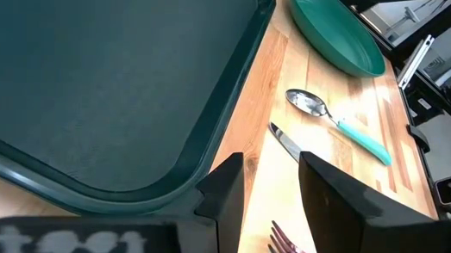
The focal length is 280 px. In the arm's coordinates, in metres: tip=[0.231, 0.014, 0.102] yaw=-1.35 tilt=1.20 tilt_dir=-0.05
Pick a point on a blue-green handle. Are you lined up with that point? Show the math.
Blue-green handle: at (372, 146)
Where the gripper would land if lowered vertically: (164, 248)
Gap right in the picture: about 0.268 m
Gap up in the picture: about 0.187 m
Picture right, in the arm's axes = (cos(yaw), sin(yaw)) = (cos(-1.35), sin(-1.35)) = (0.219, -0.976)
Picture up, in the arm's axes = (-sin(yaw), cos(yaw)) = (0.976, 0.219)
Move = gap right * picture right + gap up * picture up = 0.268 * (0.219, -0.976) + 0.187 * (0.976, 0.219) = (0.241, -0.221) m
Goal = tip + move = (0.231, 0.014) + (0.241, -0.221) = (0.472, -0.207) m
Distance to move = sqrt(0.241^2 + (-0.221)^2) = 0.327 m
Lined up (within 0.02 m)? 0.327 >= 0.02, so no
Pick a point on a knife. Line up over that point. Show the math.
Knife: at (292, 148)
Where the gripper would land if lowered vertically: (164, 248)
Gap right in the picture: about 0.119 m
Gap up in the picture: about 0.127 m
Picture right, in the arm's axes = (cos(yaw), sin(yaw)) = (cos(-1.35), sin(-1.35)) = (0.219, -0.976)
Picture up, in the arm's axes = (-sin(yaw), cos(yaw)) = (0.976, 0.219)
Move = gap right * picture right + gap up * picture up = 0.119 * (0.219, -0.976) + 0.127 * (0.976, 0.219) = (0.150, -0.088) m
Goal = tip + move = (0.231, 0.014) + (0.150, -0.088) = (0.381, -0.074) m
Distance to move = sqrt(0.150^2 + (-0.088)^2) = 0.174 m
Lined up already (within 0.02 m)? 0.174 >= 0.02, so no
